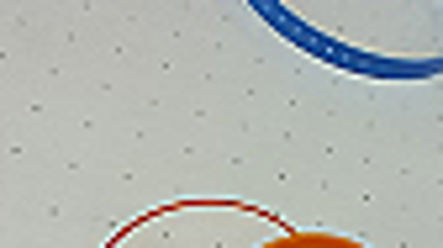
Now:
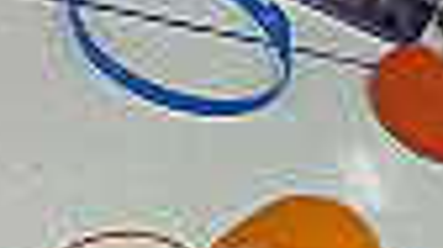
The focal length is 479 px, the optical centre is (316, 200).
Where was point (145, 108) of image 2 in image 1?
[288, 52]
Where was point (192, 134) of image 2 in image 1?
[338, 94]
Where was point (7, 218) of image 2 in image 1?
[103, 156]
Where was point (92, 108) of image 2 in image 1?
[227, 41]
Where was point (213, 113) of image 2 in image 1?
[368, 72]
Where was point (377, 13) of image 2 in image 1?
out of view
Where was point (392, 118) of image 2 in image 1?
out of view
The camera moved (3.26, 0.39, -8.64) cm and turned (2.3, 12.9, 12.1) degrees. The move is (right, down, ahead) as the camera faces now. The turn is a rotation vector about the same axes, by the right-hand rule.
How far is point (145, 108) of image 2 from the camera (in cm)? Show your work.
Match in image 1: (288, 52)
Lens distortion: small
Without the rotation = (288, 52) rotated by (-2.3, -12.9, -12.1) degrees = (148, 87)
Shift in y = 87 − 108 = -21 px
Pixels from centre = 87 − 200 = -113 px
Depth = (focal length × move down − pixels from centre × move ahead) / shift = (479 × 0.39 − (-113) × (-8.64)) / (-21) = (186.81 − 976.32) / (-21) = -789.51 / (-21) = 37.6 cm
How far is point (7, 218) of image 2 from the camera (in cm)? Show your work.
Match in image 1: (103, 156)
Lens distortion: small
Without the rotation = (103, 156) rotated by (-2.3, -12.9, -12.1) degrees = (-46, 235)
Shift in x = -46 − 7 = -53 px
Pixels from centre = -46 − 316 = -362 px
Depth = (focal length × move right − pixels from centre × move ahead) / shift = (479 × 3.26 − (-362) × (-8.64)) / (-53) = (1561.54 − 3127.68) / (-53) = -1566.14 / (-53) = 29.5 cm
